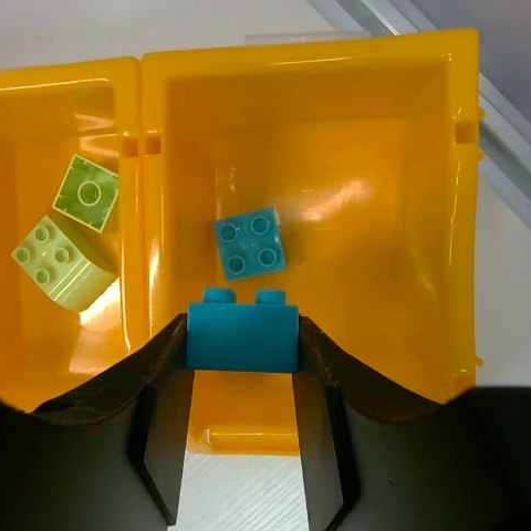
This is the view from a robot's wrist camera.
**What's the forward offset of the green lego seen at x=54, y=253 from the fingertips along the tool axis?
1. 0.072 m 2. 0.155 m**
1. 0.072 m

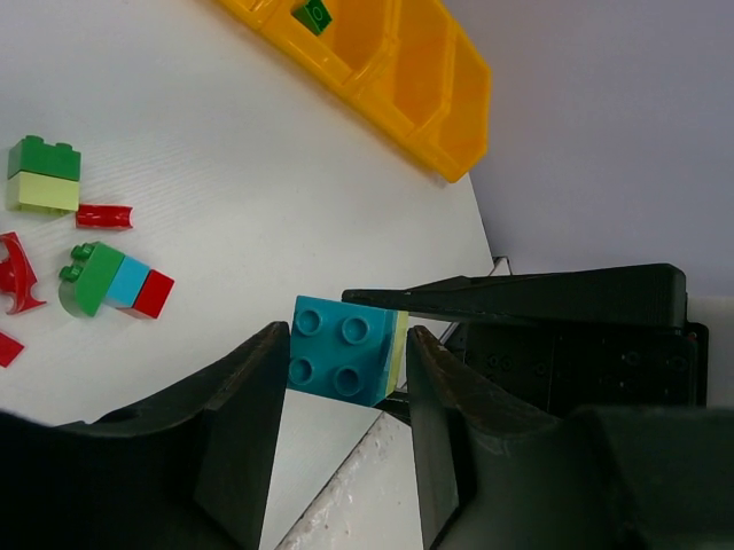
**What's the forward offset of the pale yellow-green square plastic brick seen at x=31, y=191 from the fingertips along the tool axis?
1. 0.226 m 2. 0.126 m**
2. 0.126 m

